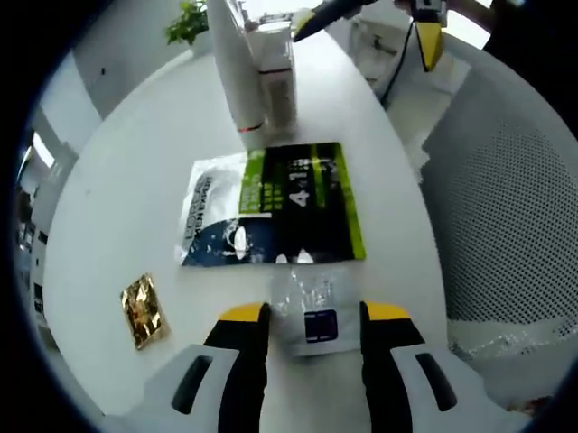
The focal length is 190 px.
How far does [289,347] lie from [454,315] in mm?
141

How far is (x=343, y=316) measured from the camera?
0.118 meters

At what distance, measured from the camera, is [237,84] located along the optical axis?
0.368 ft

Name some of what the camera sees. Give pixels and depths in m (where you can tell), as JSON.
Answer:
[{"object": "tube", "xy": [237, 72], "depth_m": 0.103}, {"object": "dark label", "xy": [312, 311], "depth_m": 0.121}, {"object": "green plant", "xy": [188, 23]}, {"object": "gold sachet", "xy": [143, 309]}, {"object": "green-black packet", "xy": [302, 203], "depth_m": 0.154}, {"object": "white-dark sachet", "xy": [209, 216], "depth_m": 0.151}]

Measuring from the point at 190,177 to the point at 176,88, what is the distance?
0.401 meters

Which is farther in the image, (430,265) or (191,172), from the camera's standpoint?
(191,172)

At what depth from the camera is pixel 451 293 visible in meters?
0.125

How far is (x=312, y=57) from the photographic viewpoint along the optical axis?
32.6 centimetres

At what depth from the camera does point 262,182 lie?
0.535ft

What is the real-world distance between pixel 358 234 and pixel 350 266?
0.025 m

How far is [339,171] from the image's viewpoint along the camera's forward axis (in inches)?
6.59

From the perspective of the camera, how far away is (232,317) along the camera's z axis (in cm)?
8.4

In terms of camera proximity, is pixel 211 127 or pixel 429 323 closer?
pixel 429 323

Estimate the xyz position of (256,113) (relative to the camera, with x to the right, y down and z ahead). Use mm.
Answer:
(-44, -95, 143)

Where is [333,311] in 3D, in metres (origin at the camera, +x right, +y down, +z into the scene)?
(0.018, 0.061, 0.120)

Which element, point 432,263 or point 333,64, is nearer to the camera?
point 432,263

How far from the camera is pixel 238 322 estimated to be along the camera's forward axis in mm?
80

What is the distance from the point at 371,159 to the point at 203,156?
0.601 ft
